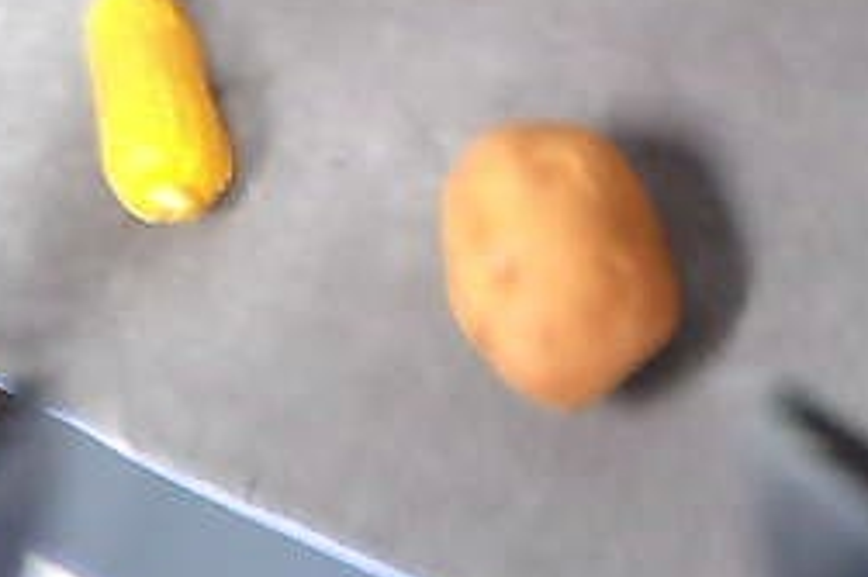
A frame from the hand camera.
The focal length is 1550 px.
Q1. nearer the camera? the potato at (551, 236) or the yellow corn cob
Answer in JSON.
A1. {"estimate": "potato"}

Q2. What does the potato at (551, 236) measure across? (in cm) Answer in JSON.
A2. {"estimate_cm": 6.5}

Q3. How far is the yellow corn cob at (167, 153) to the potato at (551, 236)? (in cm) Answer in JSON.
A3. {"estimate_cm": 20.3}

